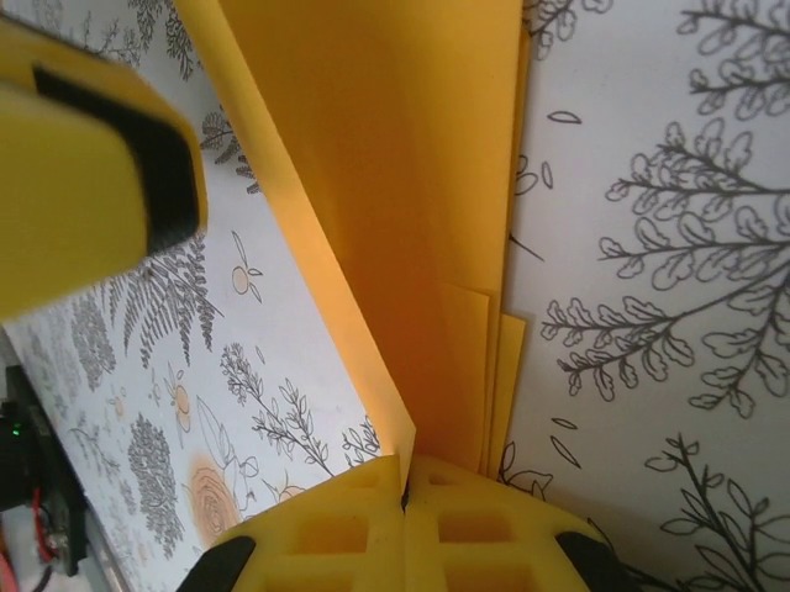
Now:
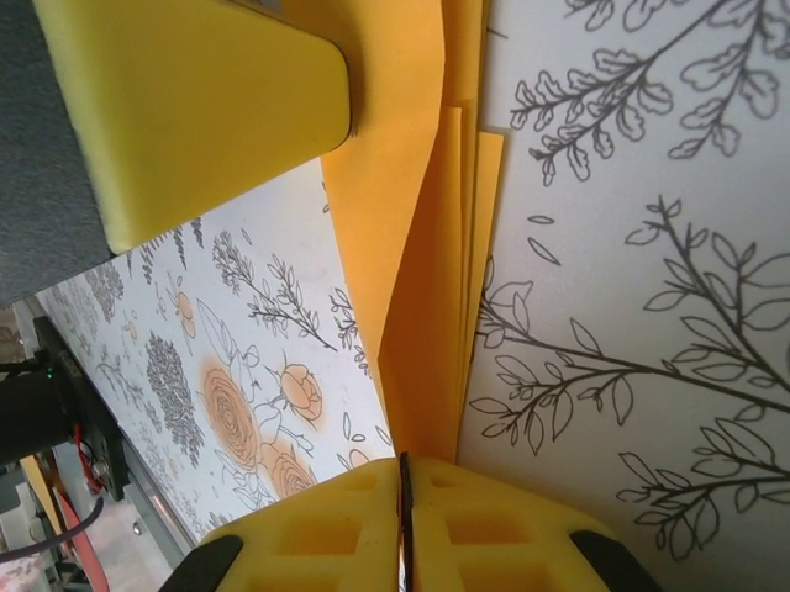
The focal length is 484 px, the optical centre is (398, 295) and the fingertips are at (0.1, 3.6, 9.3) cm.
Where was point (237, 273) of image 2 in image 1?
[245, 385]
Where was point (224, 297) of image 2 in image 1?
[227, 403]
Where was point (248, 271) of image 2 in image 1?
[257, 387]
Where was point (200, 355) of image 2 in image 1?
[192, 451]
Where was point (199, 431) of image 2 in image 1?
[179, 523]
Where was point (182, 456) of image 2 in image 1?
[154, 545]
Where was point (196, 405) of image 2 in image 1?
[180, 497]
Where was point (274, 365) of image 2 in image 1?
[274, 482]
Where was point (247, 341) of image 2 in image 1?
[247, 451]
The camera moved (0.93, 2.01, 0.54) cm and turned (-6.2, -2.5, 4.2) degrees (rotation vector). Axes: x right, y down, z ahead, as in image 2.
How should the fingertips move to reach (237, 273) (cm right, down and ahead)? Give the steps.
Match in image 1: (245, 385)
Lens distortion: small
Corrected for the turn = (245, 385) rotated by (6.2, 2.5, -4.2) degrees = (275, 341)
Shift in y = 341 - 273 = 68 px
Pixels from centre = 341 - 295 = 46 px
Depth = (focal length * move down - pixels from centre * move ahead) / shift = (484 * 2.01 - 46 * 0.54) / 68 = (972.84 - 24.84) / 68 = 948 / 68 = 13.9 cm
Right of the camera = (x - centre x) * depth / focal length = (237 - 398) * 13.9 / 484 = -4.6 cm
Down from the camera = (y - centre y) * depth / focal length = (273 - 295) * 13.9 / 484 = -0.6 cm
From the fingertips = (right, down, depth) - fingertips = (-4.6, -0.6, 13.9) - (0.1, 3.6, 9.3) = (-4.7, -4.2, 4.6) cm
Between the fingers? no
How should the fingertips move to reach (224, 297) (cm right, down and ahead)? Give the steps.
Match in image 1: (227, 403)
Lens distortion: small
Corrected for the turn = (227, 403) rotated by (6.2, 2.5, -4.2) degrees = (260, 359)
Shift in y = 359 - 297 = 62 px
Pixels from centre = 359 - 295 = 64 px
Depth = (focal length * move down - pixels from centre * move ahead) / shift = (484 * 2.01 - 64 * 0.54) / 62 = (972.84 - 34.56) / 62 = 938.28 / 62 = 15.1 cm
Right of the camera = (x - centre x) * depth / focal length = (224 - 398) * 15.1 / 484 = -5.4 cm
Down from the camera = (y - centre y) * depth / focal length = (297 - 295) * 15.1 / 484 = 0.1 cm
From the fingertips = (right, down, depth) - fingertips = (-5.4, 0.1, 15.1) - (0.1, 3.6, 9.3) = (-5.5, -3.5, 5.8) cm
Between the fingers? no
